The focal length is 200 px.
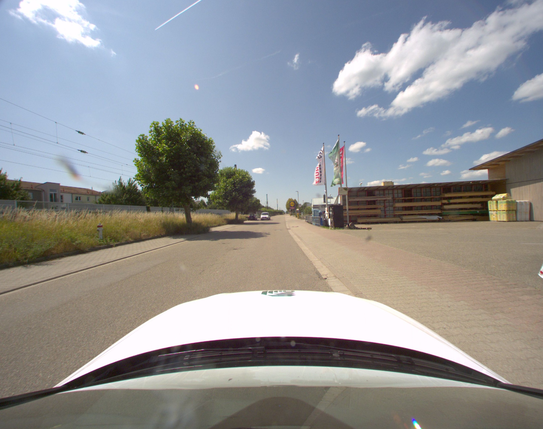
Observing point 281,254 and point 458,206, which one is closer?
point 281,254

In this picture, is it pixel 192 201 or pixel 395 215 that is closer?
pixel 192 201

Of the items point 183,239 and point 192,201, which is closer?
point 183,239

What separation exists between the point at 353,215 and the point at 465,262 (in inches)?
1190

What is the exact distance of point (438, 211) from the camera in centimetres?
3117

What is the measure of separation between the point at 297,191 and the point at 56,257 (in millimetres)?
42339

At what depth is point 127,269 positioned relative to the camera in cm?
590

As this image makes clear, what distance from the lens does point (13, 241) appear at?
6.73m

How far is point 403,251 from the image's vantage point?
6865mm

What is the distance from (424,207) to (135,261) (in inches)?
1506

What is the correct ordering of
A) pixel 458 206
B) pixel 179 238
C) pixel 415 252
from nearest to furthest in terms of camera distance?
1. pixel 415 252
2. pixel 179 238
3. pixel 458 206

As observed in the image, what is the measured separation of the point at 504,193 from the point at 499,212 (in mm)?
2497

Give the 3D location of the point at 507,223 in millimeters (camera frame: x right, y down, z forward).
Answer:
(26587, 1145, 23298)

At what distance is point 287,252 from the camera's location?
802cm

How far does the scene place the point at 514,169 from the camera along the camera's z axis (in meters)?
27.3

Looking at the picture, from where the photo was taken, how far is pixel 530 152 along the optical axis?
24882 millimetres

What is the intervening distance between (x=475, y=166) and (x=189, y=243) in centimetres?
4103

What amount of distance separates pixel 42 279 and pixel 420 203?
3870 centimetres

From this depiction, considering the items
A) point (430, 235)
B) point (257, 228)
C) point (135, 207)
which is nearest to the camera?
point (430, 235)

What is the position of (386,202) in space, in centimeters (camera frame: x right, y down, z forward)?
(1840, -173, 3352)

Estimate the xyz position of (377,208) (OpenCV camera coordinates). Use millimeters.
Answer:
(16861, -722, 33596)

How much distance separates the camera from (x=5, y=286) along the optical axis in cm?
446

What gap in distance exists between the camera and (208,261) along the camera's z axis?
671 cm
